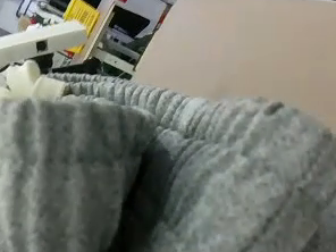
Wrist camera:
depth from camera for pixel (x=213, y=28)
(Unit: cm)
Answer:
44 cm
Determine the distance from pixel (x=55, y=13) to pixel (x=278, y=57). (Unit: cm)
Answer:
391 cm
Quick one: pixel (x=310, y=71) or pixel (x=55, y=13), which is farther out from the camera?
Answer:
pixel (x=55, y=13)
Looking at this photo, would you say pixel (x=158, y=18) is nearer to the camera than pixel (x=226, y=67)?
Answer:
no
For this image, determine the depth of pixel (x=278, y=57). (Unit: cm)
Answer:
29 cm
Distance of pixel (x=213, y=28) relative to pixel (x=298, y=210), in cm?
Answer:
39 cm
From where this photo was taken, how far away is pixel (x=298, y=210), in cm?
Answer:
7 cm
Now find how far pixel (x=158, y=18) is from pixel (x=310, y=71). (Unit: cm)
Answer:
420 cm
